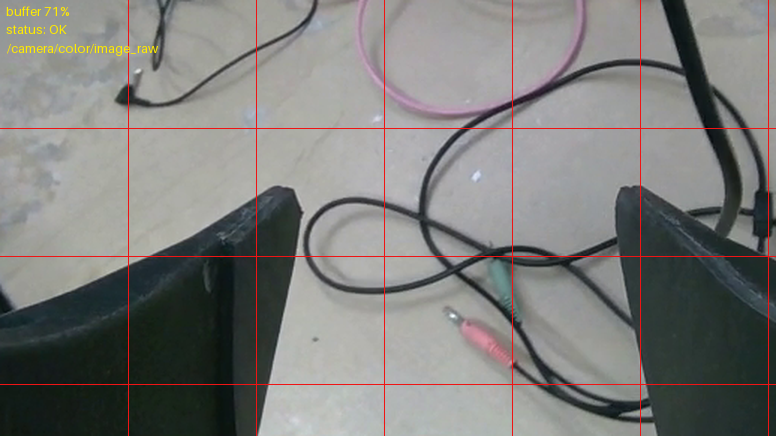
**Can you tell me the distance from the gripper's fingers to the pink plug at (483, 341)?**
18.2cm

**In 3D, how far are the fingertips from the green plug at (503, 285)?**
18.2cm

